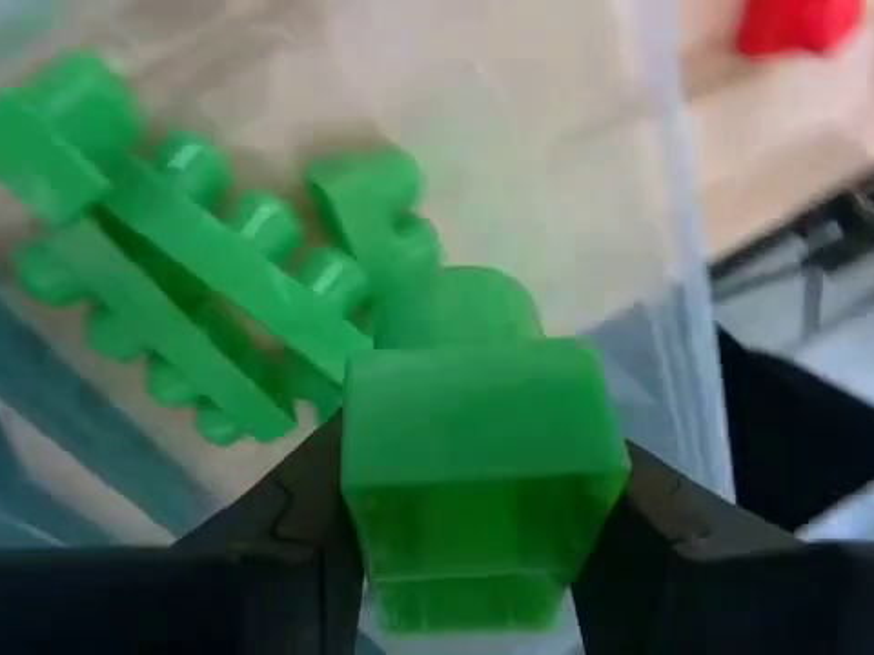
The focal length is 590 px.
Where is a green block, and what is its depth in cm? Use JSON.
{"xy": [294, 306], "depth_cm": 21.4}
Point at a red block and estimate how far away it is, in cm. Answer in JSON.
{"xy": [787, 26], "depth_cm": 25.4}
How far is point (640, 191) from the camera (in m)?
0.311
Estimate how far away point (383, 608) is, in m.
0.089
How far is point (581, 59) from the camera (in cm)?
25.7
